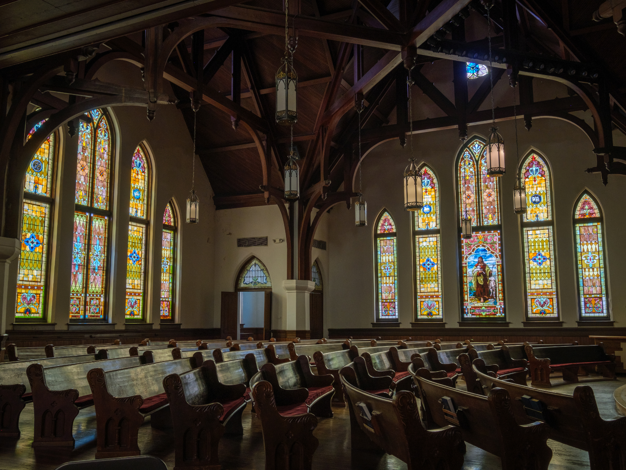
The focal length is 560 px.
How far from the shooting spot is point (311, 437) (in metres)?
3.69

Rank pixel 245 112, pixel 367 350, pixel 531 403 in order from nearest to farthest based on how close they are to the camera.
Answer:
pixel 531 403 → pixel 367 350 → pixel 245 112

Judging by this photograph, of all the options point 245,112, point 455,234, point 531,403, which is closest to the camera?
point 531,403

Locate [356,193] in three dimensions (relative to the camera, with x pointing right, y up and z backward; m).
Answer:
(1.00, 0.95, -12.85)

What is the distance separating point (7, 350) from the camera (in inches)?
261

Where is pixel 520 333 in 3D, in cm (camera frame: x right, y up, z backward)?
(504, -240, -1358)

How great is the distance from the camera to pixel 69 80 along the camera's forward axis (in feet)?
25.4

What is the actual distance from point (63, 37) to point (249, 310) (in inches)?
771

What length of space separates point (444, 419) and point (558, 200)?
11137mm

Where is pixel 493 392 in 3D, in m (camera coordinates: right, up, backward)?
(1.00, -0.87, -3.10)

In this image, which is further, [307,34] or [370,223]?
[370,223]

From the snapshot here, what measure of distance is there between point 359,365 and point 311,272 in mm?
9517

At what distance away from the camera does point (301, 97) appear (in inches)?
513

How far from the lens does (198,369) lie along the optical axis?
4.62m

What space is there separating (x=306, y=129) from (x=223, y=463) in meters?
10.4

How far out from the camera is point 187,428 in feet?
12.8

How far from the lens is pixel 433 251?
49.0 feet

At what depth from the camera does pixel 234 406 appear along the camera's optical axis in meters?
4.42

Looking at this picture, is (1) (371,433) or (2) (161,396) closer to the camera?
(1) (371,433)

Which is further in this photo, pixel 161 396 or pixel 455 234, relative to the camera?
pixel 455 234

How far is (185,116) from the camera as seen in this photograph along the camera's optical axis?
14.6 meters

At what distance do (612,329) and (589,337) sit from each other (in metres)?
0.65

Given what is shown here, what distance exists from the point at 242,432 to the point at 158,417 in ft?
2.92
